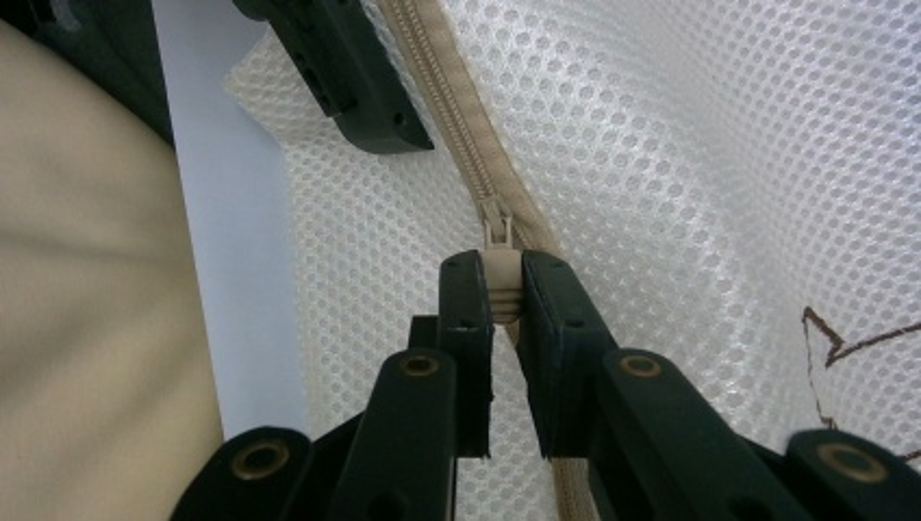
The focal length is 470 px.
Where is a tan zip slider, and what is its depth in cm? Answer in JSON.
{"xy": [500, 255], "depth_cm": 9.6}
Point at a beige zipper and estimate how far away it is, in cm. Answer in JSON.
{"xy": [515, 226], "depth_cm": 10.3}
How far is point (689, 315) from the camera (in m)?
0.10
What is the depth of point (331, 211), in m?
0.15
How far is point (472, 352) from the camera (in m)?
0.07
